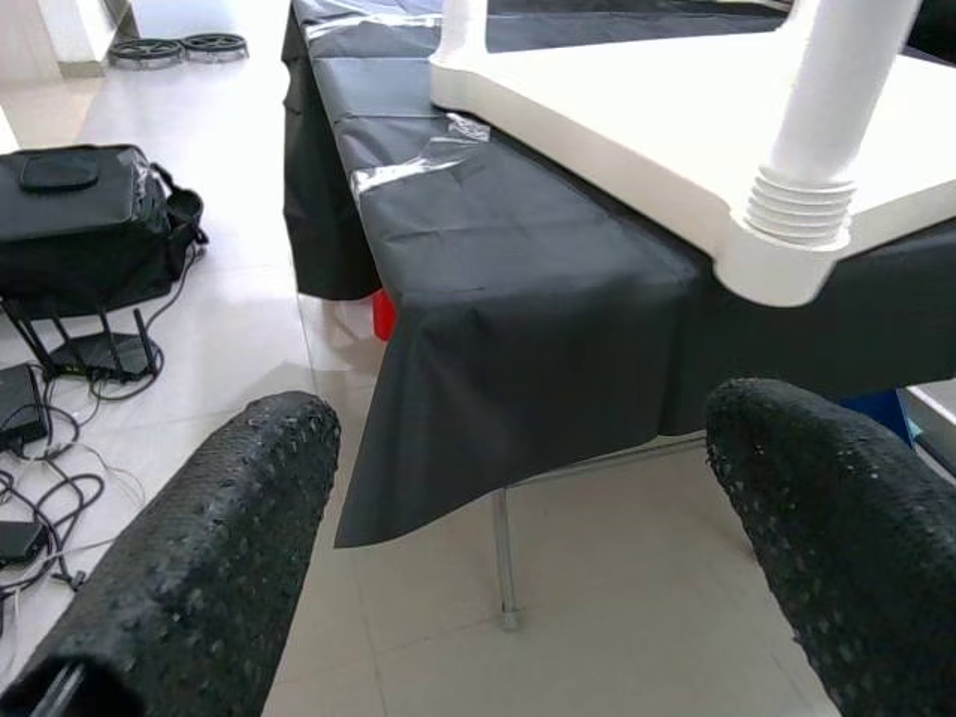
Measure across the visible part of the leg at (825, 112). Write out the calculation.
Actual size ≈ 3.5 cm
Edge pixels: (787, 99), (866, 126)
Size in the image = √((866 - 787)² + (126 - 99)²) = 83 px
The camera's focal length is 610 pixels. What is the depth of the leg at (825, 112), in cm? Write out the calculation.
Depth = focal length × actual size / size in the image = 610 × 3.5 / 83 = 25.7 cm
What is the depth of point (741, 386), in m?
0.096
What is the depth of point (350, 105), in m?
0.518
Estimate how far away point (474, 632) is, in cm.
90.6
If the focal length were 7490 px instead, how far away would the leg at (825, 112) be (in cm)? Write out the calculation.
Depth = focal length × actual size / size in the image = 7490 × 3.5 / 83 = 315.8 cm
